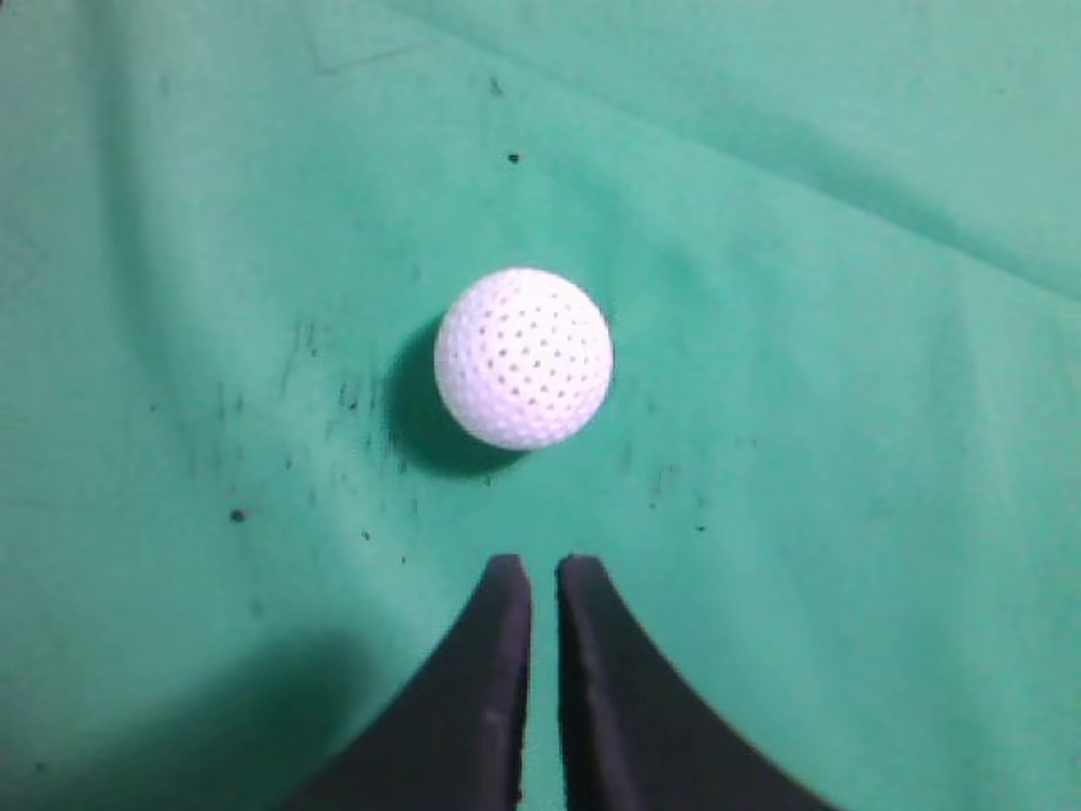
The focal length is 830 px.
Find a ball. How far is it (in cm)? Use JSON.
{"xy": [524, 359], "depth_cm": 17.5}
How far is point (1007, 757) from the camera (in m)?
0.218
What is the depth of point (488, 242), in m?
0.209
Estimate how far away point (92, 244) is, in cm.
20.7
